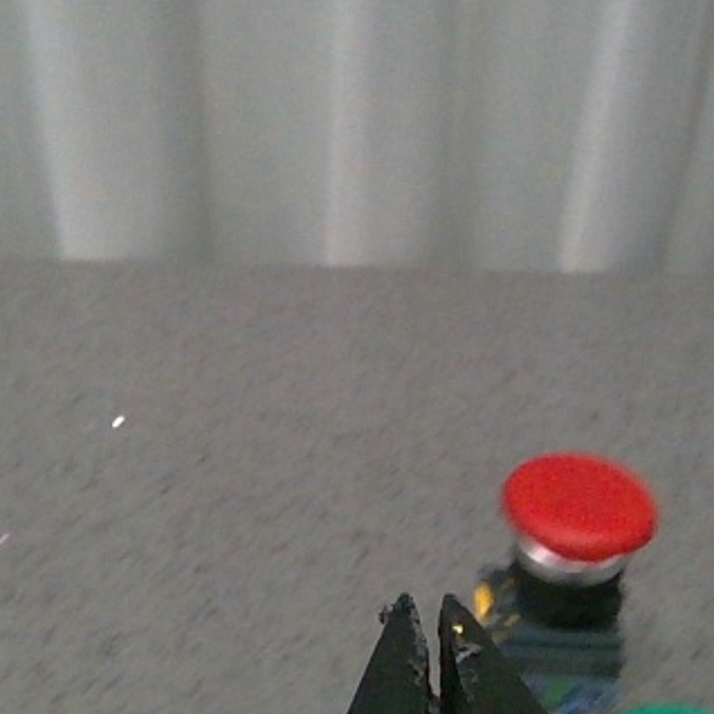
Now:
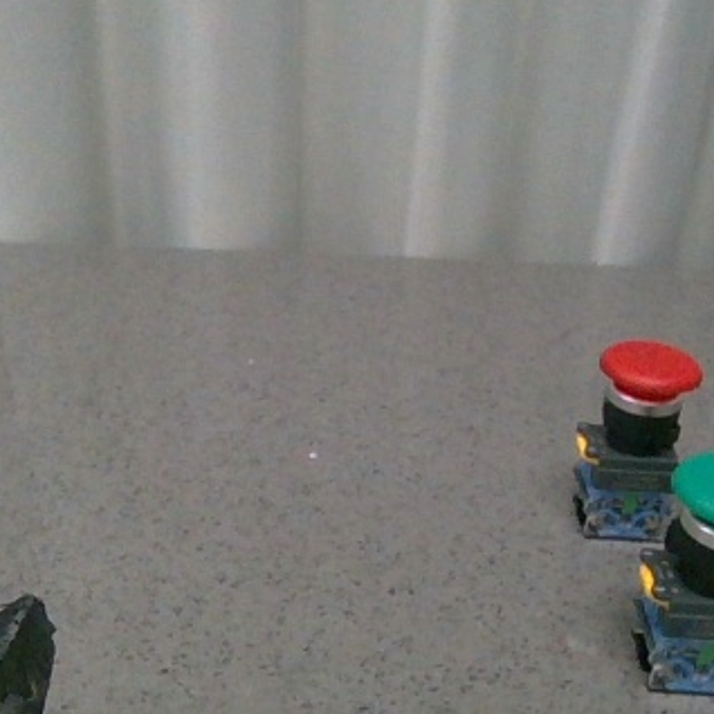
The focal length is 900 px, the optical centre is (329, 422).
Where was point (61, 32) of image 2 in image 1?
out of view
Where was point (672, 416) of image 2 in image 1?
[611, 576]
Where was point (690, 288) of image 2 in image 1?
[676, 303]
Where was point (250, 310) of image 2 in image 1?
[113, 348]
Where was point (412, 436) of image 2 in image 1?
[274, 548]
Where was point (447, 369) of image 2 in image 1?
[346, 434]
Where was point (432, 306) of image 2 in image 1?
[346, 336]
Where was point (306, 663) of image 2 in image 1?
out of view
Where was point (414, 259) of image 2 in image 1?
[335, 268]
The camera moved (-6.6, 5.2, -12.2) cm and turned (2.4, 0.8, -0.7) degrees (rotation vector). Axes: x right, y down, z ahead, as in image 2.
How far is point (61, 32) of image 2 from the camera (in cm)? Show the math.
Match in image 1: out of view, so can't triangulate
Estimated depth ≈ 62.1 cm
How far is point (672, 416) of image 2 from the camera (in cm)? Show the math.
Match in image 1: (611, 576)
Lens distortion: small
Corrected for the turn = (611, 576) rotated by (-2.4, -0.8, 0.7) degrees = (597, 618)
Shift in y = 618 − 416 = 202 px
Pixels from centre = 618 − 422 = 196 px
Depth = (focal length × move down − pixels from centre × move ahead) / shift = (900 × 5.2 − 196 × (-12.2)) / 202 = (4680 − (-2391.2)) / 202 = 7071.2 / 202 = 35.0 cm
